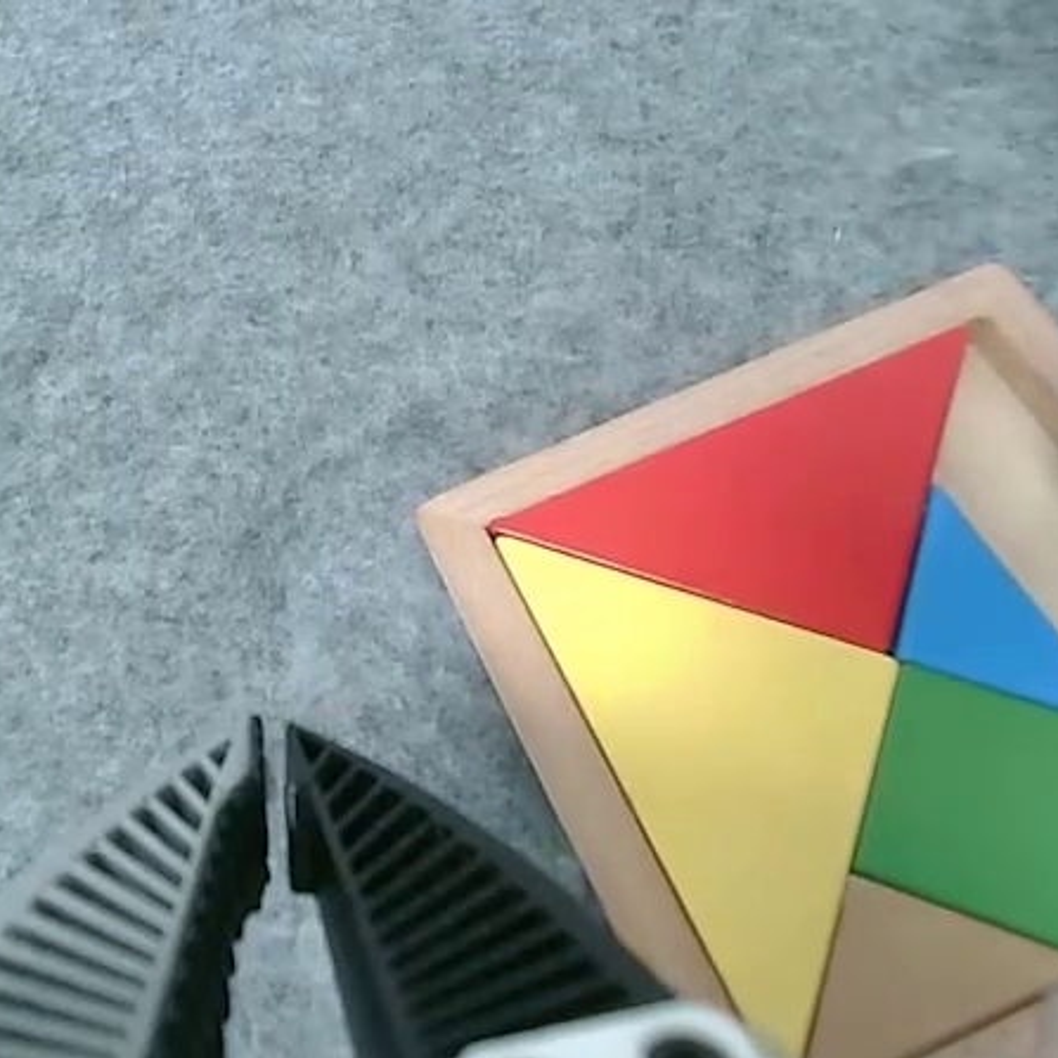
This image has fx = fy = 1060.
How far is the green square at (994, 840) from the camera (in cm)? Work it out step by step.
Actual size ≈ 3.6 cm
Edges: (972, 914), (1037, 704)
Size in pixels = √((1037 − 972)² + (914 − 704)²) = 220 px
Distance = focal length × actual size / size in pixels = 1060 × 3.6 / 220 = 17.3 cm
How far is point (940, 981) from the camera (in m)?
0.161
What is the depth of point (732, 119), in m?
0.235
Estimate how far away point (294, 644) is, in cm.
20.0
